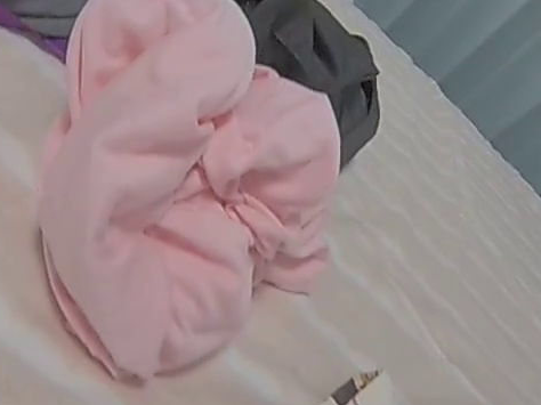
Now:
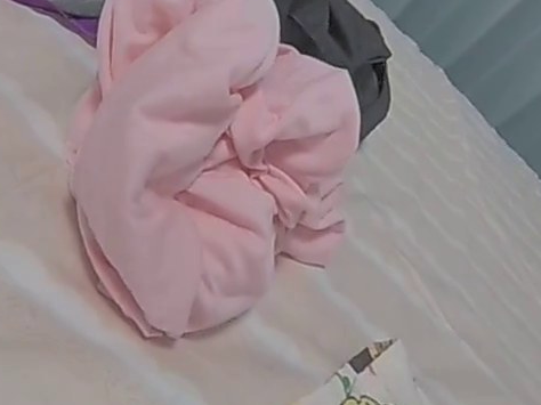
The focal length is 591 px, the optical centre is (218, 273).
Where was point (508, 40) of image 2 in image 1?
[503, 50]
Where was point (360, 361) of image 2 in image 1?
[343, 393]
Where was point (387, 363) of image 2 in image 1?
[372, 395]
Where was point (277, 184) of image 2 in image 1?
[254, 214]
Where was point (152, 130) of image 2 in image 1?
[115, 165]
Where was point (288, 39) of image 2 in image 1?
[267, 60]
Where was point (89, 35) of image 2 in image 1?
[62, 58]
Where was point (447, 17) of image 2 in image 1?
[443, 26]
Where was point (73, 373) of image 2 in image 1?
out of view
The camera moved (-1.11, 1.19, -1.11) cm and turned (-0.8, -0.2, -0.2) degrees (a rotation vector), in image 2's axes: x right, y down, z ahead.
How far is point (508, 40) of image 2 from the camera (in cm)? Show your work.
Same point in image 1: (503, 50)
Lens distortion: too large to triangulate
Estimated depth ≈ 125.7 cm
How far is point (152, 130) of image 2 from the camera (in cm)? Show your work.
Same point in image 1: (115, 165)
Lens distortion: small
Corrected for the turn = (115, 165) rotated by (0.8, 0.2, 0.2) degrees = (117, 156)
Parallax in x = 117 − 152 = -35 px
Pixels from centre = 117 − 218 = -101 px
Depth = (focal length × move right − pixels from centre × move ahead) ÷ parallax = (591 × (-1.11) − (-101) × (-1.11)) ÷ (-35) = (-656.01 − 112.11) ÷ (-35) = -768.12 ÷ (-35) = 21.9 cm
